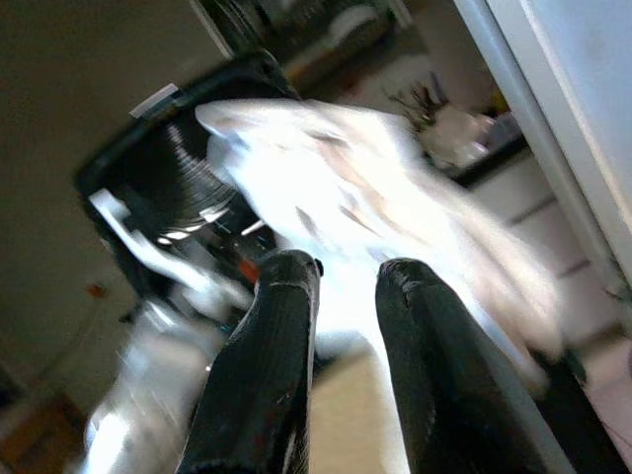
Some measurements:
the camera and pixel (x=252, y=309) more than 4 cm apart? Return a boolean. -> true
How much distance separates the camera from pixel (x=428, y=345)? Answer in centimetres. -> about 6.6 cm
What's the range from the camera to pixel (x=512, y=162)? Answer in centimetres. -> about 94.2 cm
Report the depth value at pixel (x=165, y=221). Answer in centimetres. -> about 84.6 cm
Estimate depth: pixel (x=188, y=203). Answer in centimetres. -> about 84.9 cm
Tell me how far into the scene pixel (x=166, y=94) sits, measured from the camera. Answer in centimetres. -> about 86.5 cm
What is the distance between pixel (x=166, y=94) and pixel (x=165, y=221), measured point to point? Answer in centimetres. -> about 28.1 cm
